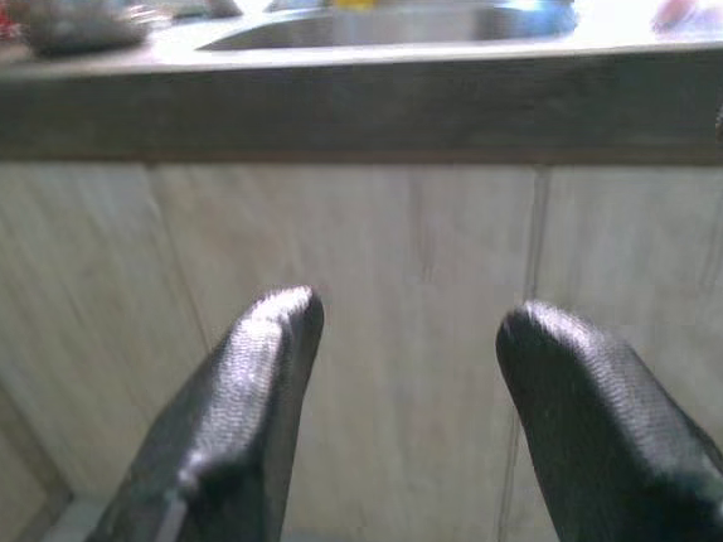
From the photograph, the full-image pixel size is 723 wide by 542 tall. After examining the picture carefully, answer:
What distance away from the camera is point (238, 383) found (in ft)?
0.22

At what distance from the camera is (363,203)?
0.47m

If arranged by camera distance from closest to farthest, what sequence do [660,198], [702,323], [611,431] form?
[611,431] < [660,198] < [702,323]

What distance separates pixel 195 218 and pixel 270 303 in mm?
478

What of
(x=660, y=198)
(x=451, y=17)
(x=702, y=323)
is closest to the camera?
(x=660, y=198)

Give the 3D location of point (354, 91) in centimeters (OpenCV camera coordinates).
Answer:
(-0.6, -14.1, 40.3)

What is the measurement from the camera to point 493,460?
25.16 inches

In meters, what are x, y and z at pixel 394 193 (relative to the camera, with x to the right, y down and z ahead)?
(0.030, -0.069, 0.458)

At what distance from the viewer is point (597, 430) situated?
6.7 cm

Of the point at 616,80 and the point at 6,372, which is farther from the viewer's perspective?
the point at 6,372

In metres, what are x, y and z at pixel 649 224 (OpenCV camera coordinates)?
(0.238, -0.038, 0.416)

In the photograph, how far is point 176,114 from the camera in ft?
1.50

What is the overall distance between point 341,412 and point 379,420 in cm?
4.9

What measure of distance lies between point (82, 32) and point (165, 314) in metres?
0.33

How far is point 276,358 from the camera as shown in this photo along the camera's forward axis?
0.07 m

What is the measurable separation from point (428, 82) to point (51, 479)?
994 mm

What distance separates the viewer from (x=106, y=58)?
1.700 ft

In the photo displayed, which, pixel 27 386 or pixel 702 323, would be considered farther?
pixel 27 386

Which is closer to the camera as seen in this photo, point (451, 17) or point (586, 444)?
point (586, 444)

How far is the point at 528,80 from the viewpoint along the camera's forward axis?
36.4 cm

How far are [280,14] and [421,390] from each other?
2.033 feet

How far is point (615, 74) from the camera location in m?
0.35

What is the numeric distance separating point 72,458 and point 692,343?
38.39 inches
